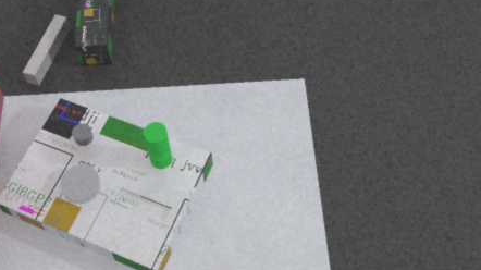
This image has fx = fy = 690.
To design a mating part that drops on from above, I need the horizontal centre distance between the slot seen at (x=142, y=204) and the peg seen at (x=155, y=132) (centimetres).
4.7
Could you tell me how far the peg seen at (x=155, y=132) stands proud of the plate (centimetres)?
5.1
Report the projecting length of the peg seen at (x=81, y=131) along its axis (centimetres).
1.1
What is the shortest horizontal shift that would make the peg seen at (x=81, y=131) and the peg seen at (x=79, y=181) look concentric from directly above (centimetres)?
5.1
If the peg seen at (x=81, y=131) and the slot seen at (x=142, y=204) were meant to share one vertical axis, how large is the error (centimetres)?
9.2
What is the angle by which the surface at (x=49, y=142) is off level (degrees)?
0
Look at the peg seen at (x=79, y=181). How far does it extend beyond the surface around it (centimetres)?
0.9
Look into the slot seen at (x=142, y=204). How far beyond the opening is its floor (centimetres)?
0.4
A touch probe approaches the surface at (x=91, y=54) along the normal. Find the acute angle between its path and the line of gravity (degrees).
90
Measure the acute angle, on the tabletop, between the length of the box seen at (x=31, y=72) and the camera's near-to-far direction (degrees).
18
